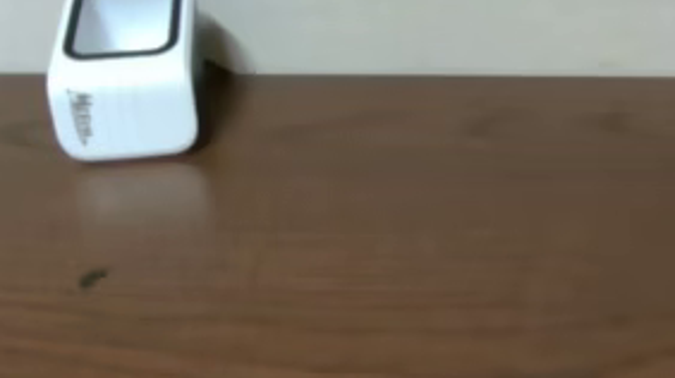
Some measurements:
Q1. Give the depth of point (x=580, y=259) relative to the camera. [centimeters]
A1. Around 39 cm.

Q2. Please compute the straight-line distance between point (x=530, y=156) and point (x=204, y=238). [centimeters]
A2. I get 21 cm.

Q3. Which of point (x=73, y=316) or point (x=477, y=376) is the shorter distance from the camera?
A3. Point (x=477, y=376) is the nearer one.

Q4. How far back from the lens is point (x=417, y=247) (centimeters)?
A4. Roughly 42 cm.

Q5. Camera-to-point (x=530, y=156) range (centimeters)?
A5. Estimated at 49 cm.

